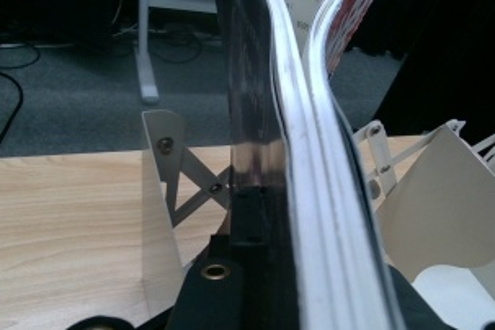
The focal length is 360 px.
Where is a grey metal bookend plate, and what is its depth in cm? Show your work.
Position in the image: (446, 208)
Edge pixels: (403, 178), (488, 262)
Span in the image = sqrt((488 - 403)^2 + (262 - 178)^2) = 120 px
Actual span: about 9.6 cm
Depth = focal length * actual span / span in the image = 360 * 9.6 / 120 = 28.8 cm
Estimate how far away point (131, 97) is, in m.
1.506
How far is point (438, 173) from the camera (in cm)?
28.7
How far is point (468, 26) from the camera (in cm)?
112.7
